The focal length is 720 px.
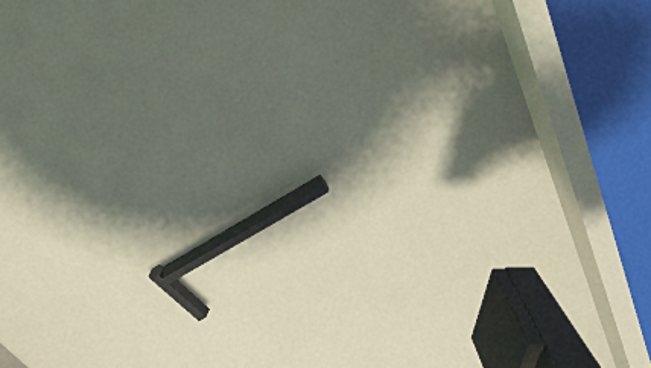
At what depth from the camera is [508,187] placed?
17.6 centimetres

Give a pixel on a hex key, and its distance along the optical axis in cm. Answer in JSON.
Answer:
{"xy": [228, 241], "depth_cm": 16.7}

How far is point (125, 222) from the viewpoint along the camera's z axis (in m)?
0.164

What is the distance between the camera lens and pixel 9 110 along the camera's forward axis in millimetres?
141

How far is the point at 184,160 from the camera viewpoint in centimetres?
15.6

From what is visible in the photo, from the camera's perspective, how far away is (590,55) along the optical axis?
0.529 feet

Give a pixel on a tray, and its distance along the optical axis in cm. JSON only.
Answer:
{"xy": [128, 119], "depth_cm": 14.7}

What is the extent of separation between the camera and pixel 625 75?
166mm

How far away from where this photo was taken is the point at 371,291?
0.191 metres

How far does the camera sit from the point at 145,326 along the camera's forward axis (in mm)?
186
